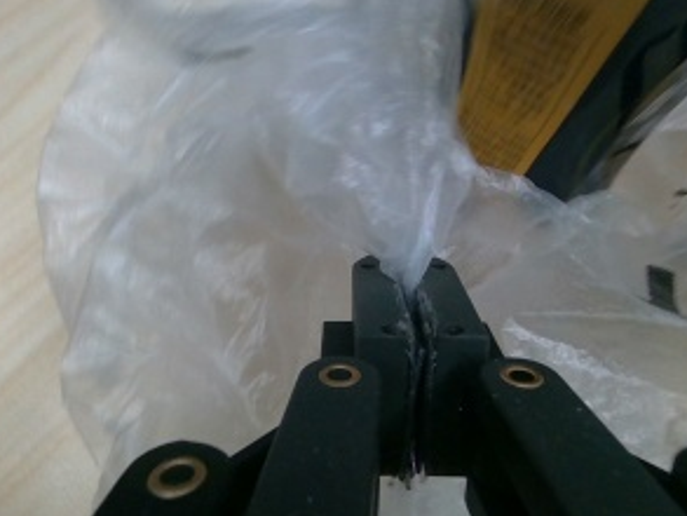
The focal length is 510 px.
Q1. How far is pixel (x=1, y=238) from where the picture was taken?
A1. Around 0.164 metres.

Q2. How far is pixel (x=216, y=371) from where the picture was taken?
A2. Around 0.136 metres.

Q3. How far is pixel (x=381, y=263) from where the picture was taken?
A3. Around 0.102 metres.

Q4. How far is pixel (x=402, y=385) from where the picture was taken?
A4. Around 0.079 metres.

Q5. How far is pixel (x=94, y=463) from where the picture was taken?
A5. Around 0.131 metres.

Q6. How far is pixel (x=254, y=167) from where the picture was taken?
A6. Around 0.166 metres.

